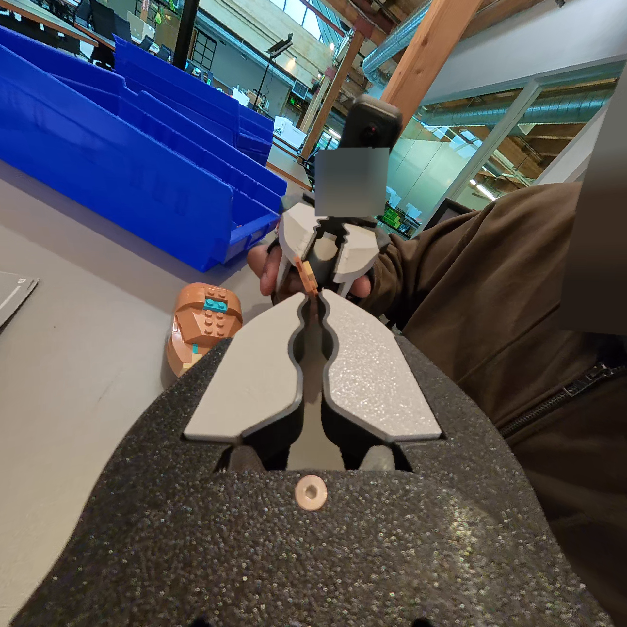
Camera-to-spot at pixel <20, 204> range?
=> 0.234 m.
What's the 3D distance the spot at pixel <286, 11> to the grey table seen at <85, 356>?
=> 7.052 m.
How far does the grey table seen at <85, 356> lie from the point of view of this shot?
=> 0.164 m.
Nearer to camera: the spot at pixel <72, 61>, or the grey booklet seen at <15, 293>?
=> The grey booklet seen at <15, 293>.
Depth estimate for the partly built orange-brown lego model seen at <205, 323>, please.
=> 0.179 m.
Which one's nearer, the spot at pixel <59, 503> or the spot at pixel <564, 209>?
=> The spot at pixel <59, 503>.
